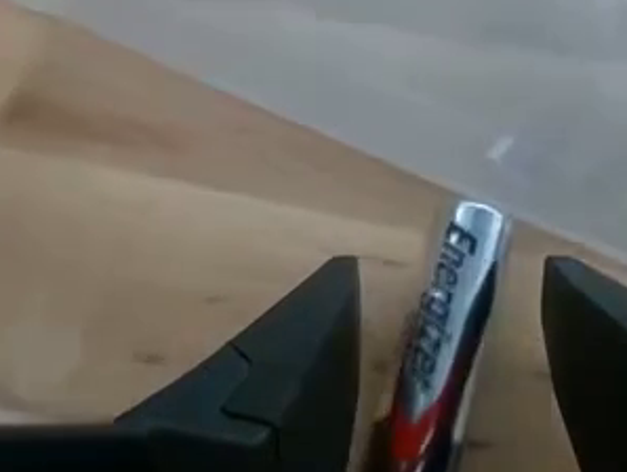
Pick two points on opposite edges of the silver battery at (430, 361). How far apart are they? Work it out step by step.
Actual size ≈ 1.2 cm
Edges: (402, 355), (474, 371)
Size in pixels = √((474 - 402)² + (371 - 355)²) = 74 px
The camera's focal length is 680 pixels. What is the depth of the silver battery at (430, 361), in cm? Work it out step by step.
Distance from the camera = focal length · actual size / size in pixels = 680 · 1.2 / 74 = 11.0 cm
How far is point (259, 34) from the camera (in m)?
0.14
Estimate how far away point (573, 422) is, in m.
0.09
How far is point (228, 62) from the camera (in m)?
0.14
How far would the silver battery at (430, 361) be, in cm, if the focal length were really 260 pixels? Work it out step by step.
Distance from the camera = focal length · actual size / size in pixels = 260 · 1.2 / 74 = 4.2 cm
